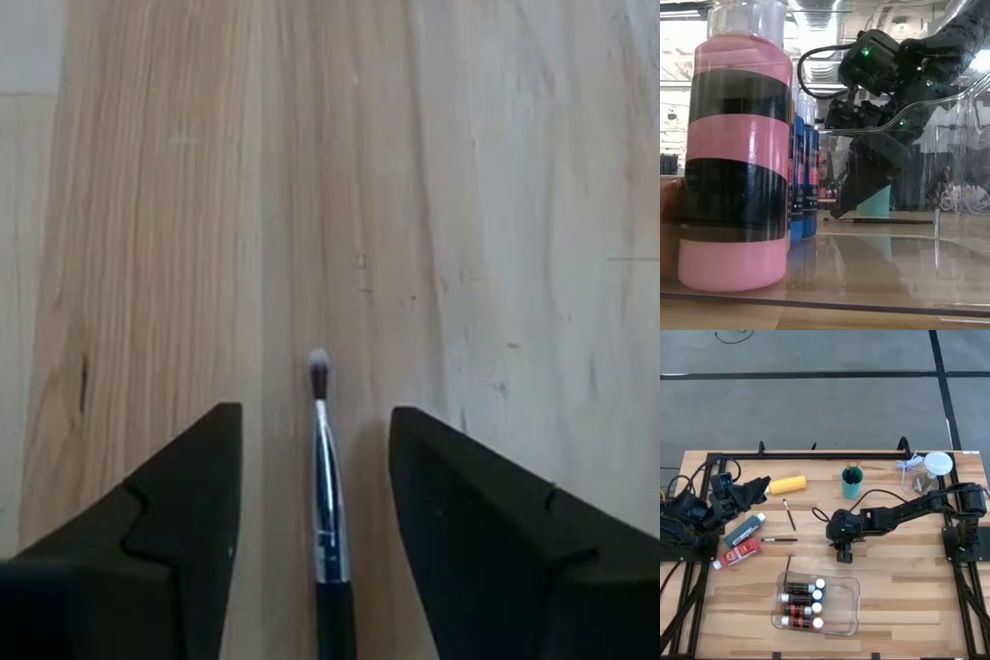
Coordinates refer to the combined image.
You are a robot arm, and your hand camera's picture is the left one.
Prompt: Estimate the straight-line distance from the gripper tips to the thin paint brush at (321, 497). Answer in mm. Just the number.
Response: 14

